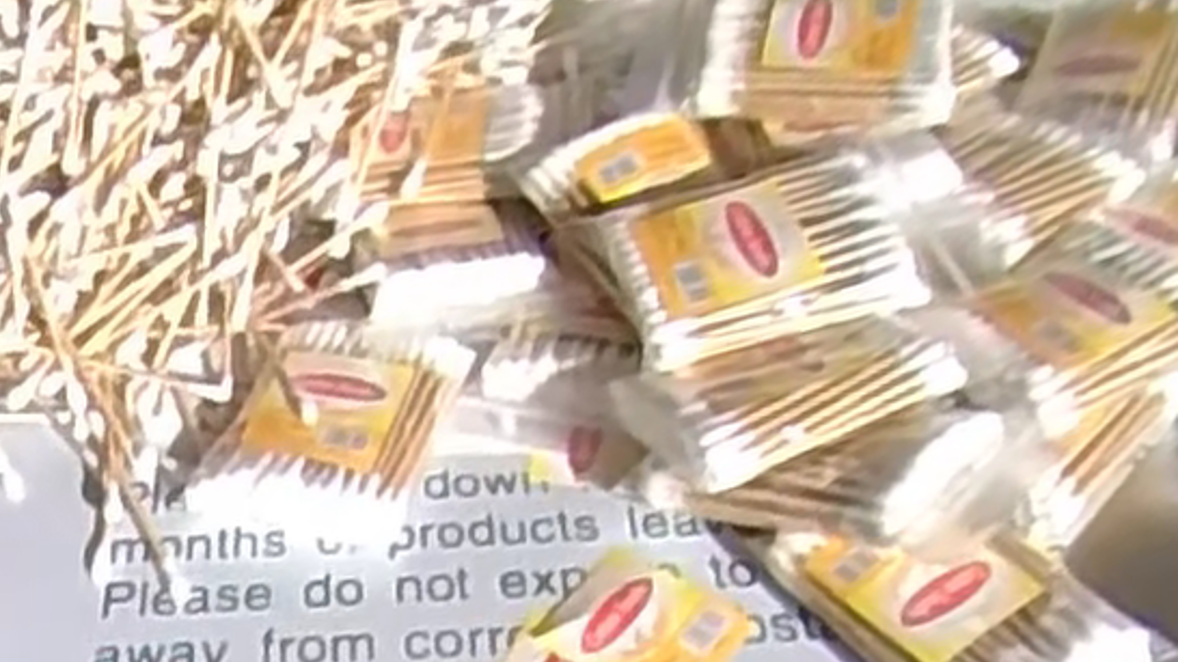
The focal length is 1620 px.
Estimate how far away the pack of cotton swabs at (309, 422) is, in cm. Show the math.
Opposite edges: (386, 332), (296, 541)
Physical size ~ 6.5 cm
Apparent size = sqrt((386 - 296)**2 + (541 - 332)**2) = 228 px
Depth = focal length * physical size / apparent size = 1620 * 6.5 / 228 = 46.2 cm
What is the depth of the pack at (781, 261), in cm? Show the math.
Opposite edges: (620, 303), (903, 225)
Physical size ~ 8.2 cm
Apparent size = sqrt((903 - 620)**2 + (303 - 225)**2) = 294 px
Depth = focal length * physical size / apparent size = 1620 * 8.2 / 294 = 45.2 cm
